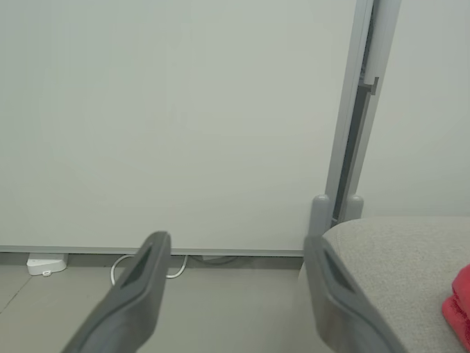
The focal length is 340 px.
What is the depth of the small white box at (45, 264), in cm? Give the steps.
Physical size: about 9.7 cm
Edges: (27, 264), (66, 265)
Apparent size = sqrt((66 - 27)^2 + (265 - 264)^2) = 39 px
Distance from the camera = focal length * physical size / apparent size = 340 * 9.7 / 39 = 84.6 cm
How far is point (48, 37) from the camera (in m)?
0.61
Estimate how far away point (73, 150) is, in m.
0.72
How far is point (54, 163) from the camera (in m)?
0.74
